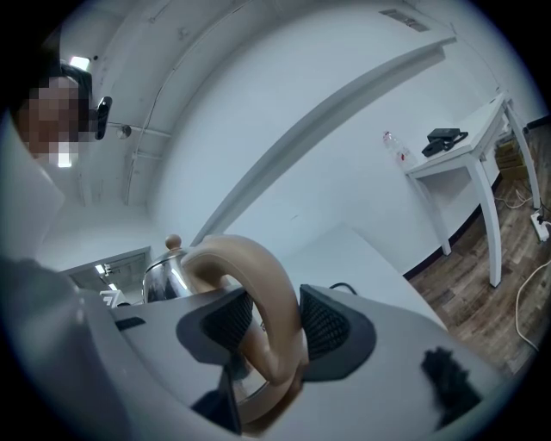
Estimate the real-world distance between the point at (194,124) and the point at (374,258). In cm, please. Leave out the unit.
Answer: 194.6
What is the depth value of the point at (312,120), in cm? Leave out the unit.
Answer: 80.0
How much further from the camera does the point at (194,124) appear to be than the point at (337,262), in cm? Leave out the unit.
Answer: 82.6
